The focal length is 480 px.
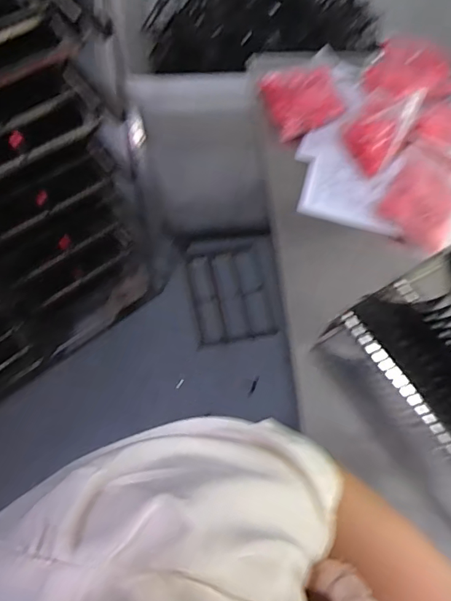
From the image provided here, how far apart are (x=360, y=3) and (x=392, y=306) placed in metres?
1.347

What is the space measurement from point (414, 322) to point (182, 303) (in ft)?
3.316

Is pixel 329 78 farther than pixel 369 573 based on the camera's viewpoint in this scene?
Yes

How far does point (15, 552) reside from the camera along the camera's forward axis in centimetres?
18.3

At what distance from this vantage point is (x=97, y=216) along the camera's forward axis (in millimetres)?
1118

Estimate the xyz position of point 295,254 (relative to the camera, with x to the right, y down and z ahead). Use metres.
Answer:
(0.101, -0.066, 0.698)

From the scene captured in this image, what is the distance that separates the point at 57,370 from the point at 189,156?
70.3 cm

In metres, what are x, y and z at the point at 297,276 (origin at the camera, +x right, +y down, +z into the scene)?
(0.103, -0.035, 0.701)

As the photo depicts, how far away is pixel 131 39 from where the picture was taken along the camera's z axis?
137.4cm

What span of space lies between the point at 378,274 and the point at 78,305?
85.7cm

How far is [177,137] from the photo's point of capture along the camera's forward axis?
1129 mm

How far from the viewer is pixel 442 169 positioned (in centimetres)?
69.1

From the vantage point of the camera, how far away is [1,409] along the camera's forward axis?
1.342 m

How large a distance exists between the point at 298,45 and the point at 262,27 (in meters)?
0.105

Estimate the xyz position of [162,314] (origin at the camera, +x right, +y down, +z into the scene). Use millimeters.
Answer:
(-190, 41, 1466)

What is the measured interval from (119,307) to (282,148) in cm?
81.4

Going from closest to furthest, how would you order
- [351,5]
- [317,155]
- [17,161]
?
[317,155] < [17,161] < [351,5]

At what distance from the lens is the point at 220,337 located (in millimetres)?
1459

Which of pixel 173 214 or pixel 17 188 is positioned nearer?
pixel 17 188

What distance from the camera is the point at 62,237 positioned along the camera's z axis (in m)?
1.084

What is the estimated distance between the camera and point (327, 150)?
75.0cm

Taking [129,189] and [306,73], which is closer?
[306,73]

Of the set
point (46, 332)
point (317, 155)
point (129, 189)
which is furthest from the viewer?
point (46, 332)
